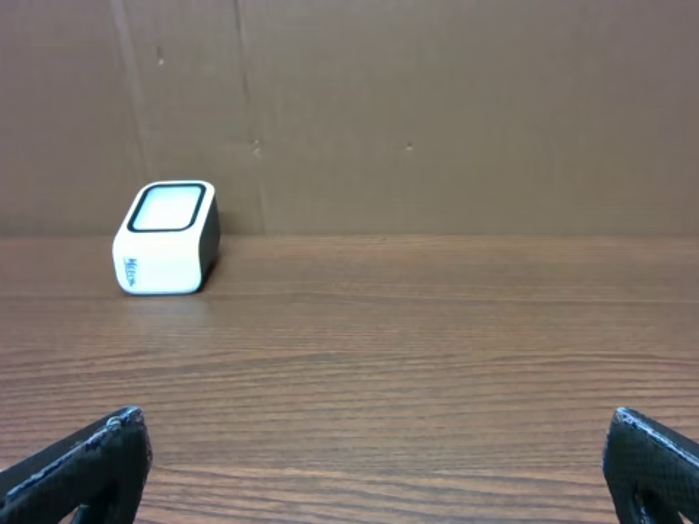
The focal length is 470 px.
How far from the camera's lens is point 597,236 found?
1.995 ft

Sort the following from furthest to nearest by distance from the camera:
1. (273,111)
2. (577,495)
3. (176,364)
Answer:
1. (273,111)
2. (176,364)
3. (577,495)

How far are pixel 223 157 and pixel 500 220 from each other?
370mm

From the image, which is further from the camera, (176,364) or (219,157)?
(219,157)

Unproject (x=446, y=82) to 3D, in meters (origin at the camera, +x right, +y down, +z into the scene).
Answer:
(0.115, -0.212, 0.549)

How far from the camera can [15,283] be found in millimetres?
553

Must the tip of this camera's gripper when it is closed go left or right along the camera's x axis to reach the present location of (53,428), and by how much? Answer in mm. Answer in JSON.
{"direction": "left", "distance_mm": 216}

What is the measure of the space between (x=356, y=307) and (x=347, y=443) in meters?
0.171

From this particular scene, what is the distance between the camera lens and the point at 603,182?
1.913 ft

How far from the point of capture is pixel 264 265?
565mm

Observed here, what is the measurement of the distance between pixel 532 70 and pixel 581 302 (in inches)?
10.73

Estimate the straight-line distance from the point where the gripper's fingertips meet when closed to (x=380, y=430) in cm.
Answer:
25.0

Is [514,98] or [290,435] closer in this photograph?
[290,435]

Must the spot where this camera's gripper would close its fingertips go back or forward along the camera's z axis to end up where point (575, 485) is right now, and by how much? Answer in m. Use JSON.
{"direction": "forward", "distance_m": 0.186}

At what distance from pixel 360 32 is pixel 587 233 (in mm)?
388

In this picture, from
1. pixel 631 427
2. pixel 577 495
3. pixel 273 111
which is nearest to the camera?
pixel 631 427

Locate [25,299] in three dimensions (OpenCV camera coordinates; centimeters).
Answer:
(-34.3, 4.0, 51.7)

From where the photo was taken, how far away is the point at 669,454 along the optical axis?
0.071 m

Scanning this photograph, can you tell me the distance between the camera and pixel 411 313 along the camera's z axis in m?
0.461

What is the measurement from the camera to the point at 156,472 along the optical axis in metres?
0.308

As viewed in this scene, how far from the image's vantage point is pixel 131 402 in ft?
1.206

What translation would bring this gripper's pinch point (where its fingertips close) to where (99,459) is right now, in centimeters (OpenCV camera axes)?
(-4.7, -0.1, -1.3)

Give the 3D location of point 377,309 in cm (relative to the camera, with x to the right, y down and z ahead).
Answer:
(2.9, 4.7, 46.9)

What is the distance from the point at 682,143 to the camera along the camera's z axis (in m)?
0.554

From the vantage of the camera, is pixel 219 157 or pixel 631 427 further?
pixel 219 157

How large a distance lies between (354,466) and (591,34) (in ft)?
1.691

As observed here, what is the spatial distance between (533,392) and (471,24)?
1.320 feet
